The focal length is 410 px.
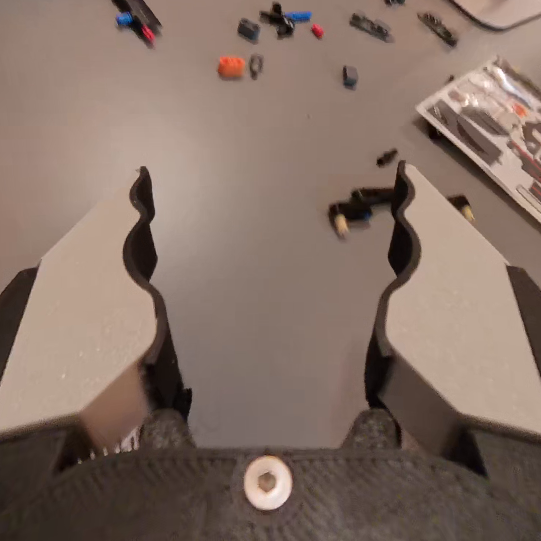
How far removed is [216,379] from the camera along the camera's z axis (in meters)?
0.164

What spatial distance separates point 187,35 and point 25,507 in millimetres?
256

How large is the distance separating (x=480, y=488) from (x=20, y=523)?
54 millimetres

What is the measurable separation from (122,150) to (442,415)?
0.178m

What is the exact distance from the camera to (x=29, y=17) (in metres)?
0.206

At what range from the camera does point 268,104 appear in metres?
0.231

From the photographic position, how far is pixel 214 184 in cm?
19.8

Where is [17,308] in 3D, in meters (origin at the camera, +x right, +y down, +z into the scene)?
(-0.048, 0.006, 0.079)

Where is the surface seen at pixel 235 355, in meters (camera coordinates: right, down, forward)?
(-0.014, 0.032, 0.169)

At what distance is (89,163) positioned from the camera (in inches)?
7.21

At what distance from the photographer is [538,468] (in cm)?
6.0

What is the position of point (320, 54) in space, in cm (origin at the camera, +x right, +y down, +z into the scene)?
(3.6, -15.4, 26.5)

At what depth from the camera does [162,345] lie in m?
0.074

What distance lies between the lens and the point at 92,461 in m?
0.056

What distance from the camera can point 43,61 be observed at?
0.198 m
